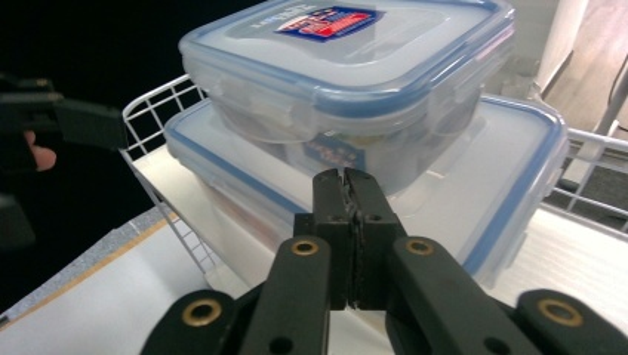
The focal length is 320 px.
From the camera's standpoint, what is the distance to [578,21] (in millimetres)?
1654

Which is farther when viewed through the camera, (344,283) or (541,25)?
(541,25)

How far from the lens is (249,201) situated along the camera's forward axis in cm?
15.0

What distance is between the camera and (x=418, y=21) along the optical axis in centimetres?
16.1

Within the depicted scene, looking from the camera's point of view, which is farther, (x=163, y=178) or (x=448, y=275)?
(x=163, y=178)

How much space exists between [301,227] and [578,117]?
1.90m

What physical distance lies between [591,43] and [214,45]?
8.712 feet

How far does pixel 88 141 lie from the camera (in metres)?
0.19

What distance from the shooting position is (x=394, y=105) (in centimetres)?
9.3

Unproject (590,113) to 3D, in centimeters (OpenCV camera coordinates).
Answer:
(130.7, -30.3, 150.9)

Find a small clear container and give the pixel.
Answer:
(348, 51)

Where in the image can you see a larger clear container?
(505,164)

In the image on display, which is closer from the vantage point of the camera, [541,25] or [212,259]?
[212,259]

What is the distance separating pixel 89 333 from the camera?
400 millimetres

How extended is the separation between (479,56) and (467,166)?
0.05 meters

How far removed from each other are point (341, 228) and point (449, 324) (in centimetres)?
3.4

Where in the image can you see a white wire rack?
(159, 99)

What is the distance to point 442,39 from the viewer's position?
0.13 meters

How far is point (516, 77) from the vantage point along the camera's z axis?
1.38 metres

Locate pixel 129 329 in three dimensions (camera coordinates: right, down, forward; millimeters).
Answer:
(-227, 188, 395)
